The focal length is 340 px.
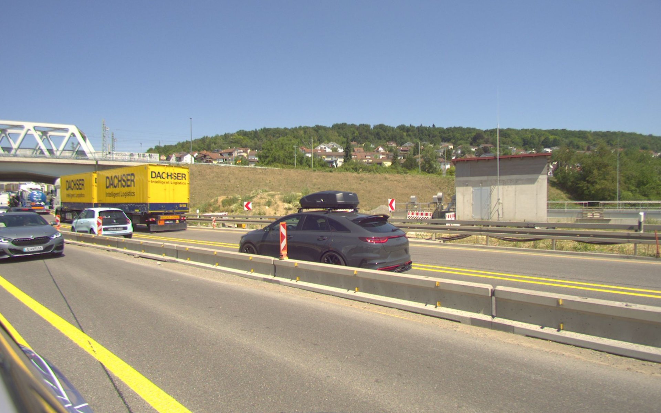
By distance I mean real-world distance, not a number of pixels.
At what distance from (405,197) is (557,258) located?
2285 inches

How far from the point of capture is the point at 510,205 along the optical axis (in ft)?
76.9

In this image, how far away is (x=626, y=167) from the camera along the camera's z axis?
7583 cm

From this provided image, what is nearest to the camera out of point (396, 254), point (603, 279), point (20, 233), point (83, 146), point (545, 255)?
point (396, 254)

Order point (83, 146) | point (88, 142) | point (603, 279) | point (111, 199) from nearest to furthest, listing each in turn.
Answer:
point (603, 279) → point (111, 199) → point (83, 146) → point (88, 142)

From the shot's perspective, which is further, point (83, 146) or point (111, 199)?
point (83, 146)

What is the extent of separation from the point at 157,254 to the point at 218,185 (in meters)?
47.6

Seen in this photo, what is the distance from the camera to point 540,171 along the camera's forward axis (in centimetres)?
2251

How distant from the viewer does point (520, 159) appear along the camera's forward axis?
23044mm

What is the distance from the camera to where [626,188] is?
70.8 metres

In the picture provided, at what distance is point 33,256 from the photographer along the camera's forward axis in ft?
36.5

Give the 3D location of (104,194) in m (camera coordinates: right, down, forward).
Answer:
(-15.21, -0.73, 23.65)

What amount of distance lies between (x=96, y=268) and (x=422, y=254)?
808cm

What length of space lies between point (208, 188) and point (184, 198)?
3475 cm

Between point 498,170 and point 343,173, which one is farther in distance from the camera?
point 343,173

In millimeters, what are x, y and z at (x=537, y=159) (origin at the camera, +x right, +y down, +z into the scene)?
(13934, -2888, 22511)

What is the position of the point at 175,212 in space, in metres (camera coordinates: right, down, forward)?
(-8.97, 0.41, 20.52)

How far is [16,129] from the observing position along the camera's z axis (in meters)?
68.5

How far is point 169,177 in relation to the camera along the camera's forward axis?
20.3 m

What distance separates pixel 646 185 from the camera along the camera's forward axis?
74.3 m

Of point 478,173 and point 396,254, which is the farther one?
point 478,173

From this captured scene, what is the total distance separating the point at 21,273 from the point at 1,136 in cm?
8818

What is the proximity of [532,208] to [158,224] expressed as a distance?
81.5 feet
